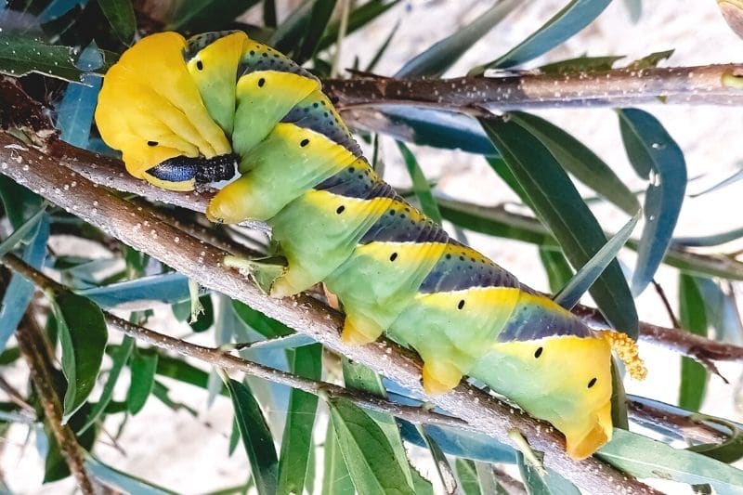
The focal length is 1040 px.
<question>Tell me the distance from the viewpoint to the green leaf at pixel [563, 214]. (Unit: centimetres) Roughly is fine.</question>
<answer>18 cm</answer>
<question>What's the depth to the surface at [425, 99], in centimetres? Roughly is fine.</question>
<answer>19 cm</answer>
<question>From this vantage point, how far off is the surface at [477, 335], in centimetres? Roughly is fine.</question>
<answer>16 cm</answer>
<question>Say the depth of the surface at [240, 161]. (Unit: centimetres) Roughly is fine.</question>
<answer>15 cm</answer>
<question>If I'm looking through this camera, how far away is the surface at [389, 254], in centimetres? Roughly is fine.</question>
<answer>16 cm</answer>
